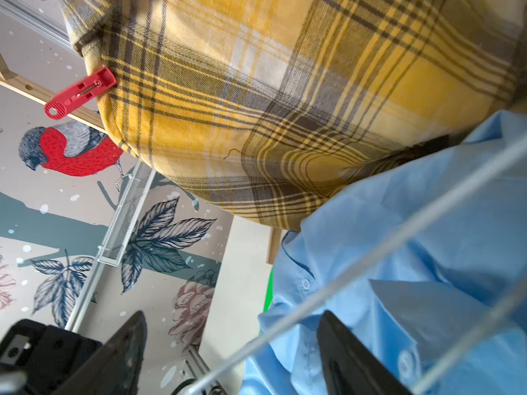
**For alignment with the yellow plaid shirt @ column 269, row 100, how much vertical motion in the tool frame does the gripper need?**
7.0 cm up

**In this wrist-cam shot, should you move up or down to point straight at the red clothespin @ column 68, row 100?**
up

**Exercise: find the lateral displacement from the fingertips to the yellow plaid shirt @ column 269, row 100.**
3.3 cm to the right

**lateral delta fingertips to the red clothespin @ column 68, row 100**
12.5 cm to the left

